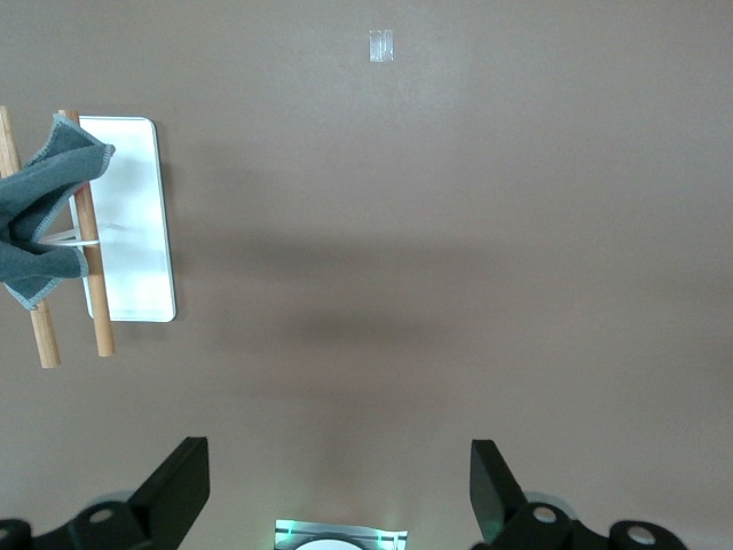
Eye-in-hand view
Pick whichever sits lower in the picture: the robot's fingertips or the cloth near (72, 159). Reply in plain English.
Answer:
The robot's fingertips are lower in the picture.
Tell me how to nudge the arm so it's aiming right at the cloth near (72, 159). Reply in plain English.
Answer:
You'd go 9.5 in to the left and 5.7 in up.
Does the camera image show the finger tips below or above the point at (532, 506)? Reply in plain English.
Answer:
In the camera image, the finger tips are above the point at (532, 506).
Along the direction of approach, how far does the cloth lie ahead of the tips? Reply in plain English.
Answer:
8.6 in more.
